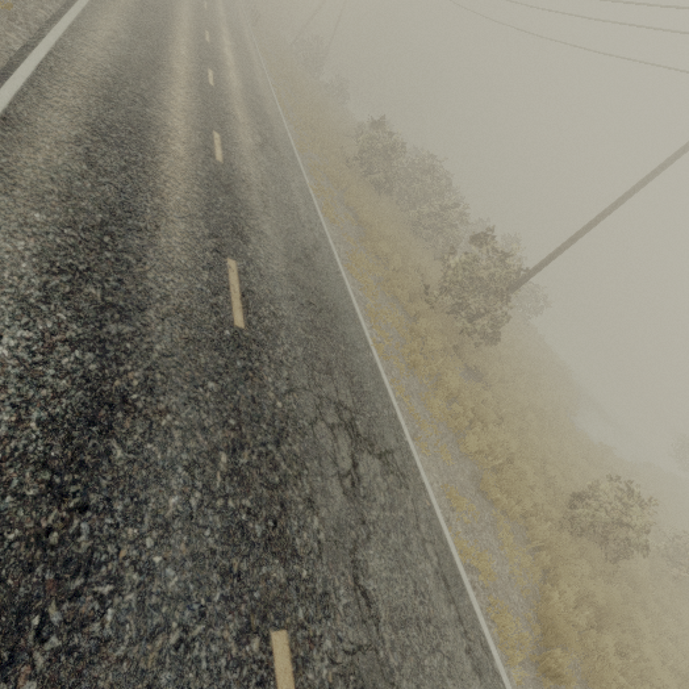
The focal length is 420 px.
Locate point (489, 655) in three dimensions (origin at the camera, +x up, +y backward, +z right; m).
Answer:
(-4.29, -5.75, 2.02)

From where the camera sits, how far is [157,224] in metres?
7.01

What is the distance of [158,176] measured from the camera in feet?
26.3

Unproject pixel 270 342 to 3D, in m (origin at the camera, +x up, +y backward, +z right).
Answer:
(0.04, -6.92, -1.19)

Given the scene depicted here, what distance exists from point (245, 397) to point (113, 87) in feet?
26.5

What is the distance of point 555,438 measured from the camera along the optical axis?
14873mm

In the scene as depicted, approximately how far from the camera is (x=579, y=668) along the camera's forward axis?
7.14 m

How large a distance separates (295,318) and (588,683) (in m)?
8.18

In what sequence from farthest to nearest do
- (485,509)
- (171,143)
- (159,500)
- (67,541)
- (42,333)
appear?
1. (171,143)
2. (485,509)
3. (42,333)
4. (159,500)
5. (67,541)

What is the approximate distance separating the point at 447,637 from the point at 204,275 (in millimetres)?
6247

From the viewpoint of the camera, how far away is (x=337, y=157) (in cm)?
2218

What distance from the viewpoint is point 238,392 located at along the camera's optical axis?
5705 mm

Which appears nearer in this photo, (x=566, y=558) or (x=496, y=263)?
(x=566, y=558)

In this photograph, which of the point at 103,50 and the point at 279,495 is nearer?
the point at 279,495

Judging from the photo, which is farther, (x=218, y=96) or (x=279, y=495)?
(x=218, y=96)

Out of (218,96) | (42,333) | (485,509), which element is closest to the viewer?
(42,333)

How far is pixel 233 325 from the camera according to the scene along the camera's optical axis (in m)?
6.57

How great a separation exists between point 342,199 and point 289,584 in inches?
612

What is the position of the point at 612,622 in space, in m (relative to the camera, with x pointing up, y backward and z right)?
(-5.95, -8.73, 5.74)

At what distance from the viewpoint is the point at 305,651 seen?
13.3 feet

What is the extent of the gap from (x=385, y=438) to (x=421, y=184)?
20.0 metres

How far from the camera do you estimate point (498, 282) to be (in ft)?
48.4
